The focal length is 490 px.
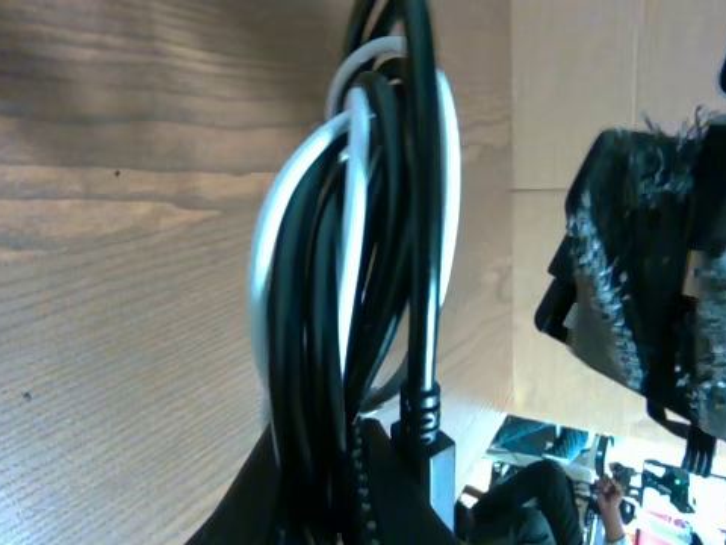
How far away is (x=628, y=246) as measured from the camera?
127 mm

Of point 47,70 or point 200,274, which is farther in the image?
point 200,274

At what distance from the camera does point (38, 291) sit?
19.4 centimetres

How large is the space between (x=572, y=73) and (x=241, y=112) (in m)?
0.628

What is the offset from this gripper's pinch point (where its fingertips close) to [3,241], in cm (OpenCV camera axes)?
(-13.3, -4.6, 8.6)

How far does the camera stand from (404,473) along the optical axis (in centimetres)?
7.2

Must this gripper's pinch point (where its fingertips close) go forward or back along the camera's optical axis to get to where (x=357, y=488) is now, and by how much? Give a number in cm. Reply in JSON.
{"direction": "back", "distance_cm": 2.4}

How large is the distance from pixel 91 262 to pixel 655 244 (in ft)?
0.700

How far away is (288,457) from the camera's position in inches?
3.04

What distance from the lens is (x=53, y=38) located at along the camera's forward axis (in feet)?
0.635

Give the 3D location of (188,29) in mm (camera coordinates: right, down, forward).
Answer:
(-93, -129, 252)

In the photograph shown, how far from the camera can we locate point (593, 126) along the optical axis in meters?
0.751

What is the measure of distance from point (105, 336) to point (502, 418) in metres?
0.787

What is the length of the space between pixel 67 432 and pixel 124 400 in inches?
1.15

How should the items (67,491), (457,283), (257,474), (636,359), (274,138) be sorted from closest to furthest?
(257,474) < (636,359) < (67,491) < (274,138) < (457,283)

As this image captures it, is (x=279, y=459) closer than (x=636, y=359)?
Yes

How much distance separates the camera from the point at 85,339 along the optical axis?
8.37 inches

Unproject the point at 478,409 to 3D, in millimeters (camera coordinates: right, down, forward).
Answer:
(171, 205, 749)

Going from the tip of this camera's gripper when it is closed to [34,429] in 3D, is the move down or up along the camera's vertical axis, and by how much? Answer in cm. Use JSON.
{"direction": "down", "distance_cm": 3.2}

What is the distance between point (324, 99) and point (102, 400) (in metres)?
0.253

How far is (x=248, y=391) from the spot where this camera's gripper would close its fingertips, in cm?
22.8

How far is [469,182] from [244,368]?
0.444m

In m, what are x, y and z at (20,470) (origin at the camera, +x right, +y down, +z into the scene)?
(-0.142, 0.082, 0.191)

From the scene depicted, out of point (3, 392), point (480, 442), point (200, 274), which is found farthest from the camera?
point (480, 442)

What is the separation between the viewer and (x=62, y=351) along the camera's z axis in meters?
0.204

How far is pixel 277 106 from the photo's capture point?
12.48 inches

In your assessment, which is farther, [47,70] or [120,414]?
[120,414]
